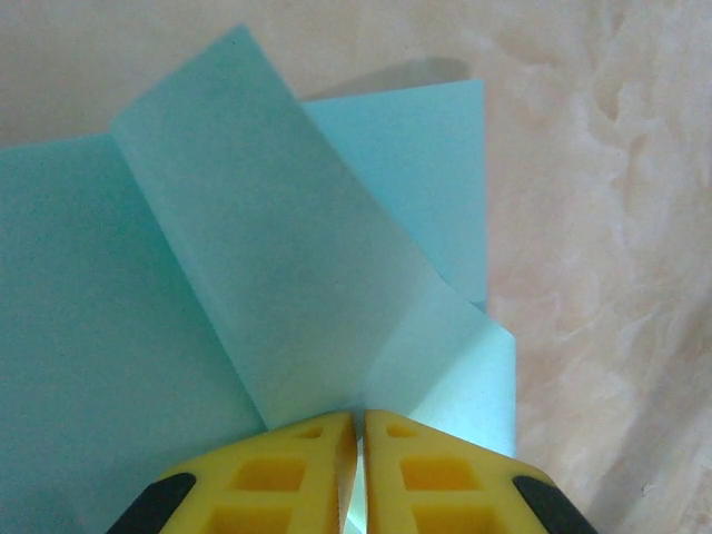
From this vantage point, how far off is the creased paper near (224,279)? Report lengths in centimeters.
6.7

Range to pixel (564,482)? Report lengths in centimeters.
15.6

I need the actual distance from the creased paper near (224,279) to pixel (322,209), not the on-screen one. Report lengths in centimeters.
2.0

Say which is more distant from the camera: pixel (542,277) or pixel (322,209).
pixel (542,277)

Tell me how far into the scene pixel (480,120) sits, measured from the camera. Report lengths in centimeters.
9.0

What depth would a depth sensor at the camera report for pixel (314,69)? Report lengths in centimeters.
6.9

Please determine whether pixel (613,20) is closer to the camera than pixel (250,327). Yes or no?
No

